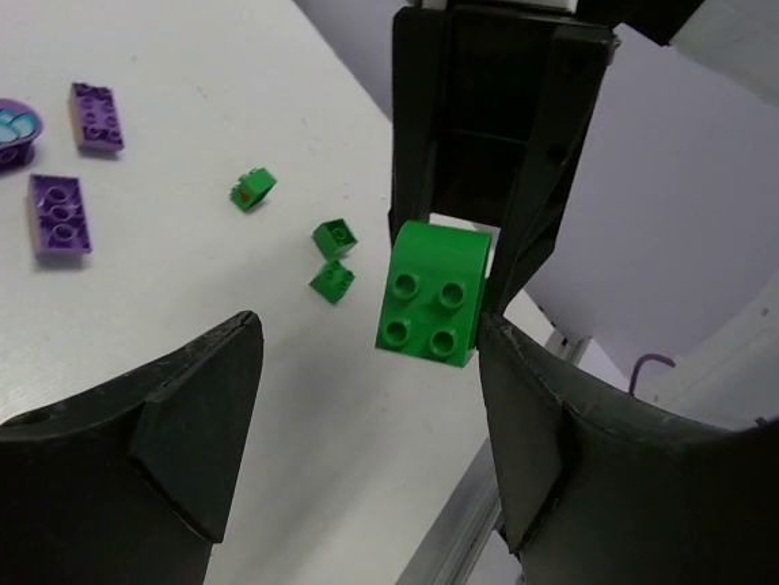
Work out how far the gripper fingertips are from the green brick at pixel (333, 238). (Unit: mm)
around 393 millimetres
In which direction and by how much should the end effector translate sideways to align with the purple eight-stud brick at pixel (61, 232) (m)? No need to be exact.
left 0.23 metres
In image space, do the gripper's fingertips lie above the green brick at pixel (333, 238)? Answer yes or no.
no
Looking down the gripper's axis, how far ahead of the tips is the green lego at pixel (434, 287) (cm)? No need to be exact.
around 3 centimetres
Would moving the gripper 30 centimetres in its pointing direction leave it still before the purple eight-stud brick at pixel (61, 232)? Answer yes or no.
no
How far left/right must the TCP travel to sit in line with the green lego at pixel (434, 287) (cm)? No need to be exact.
right 2 centimetres
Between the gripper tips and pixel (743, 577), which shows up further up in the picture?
the gripper tips
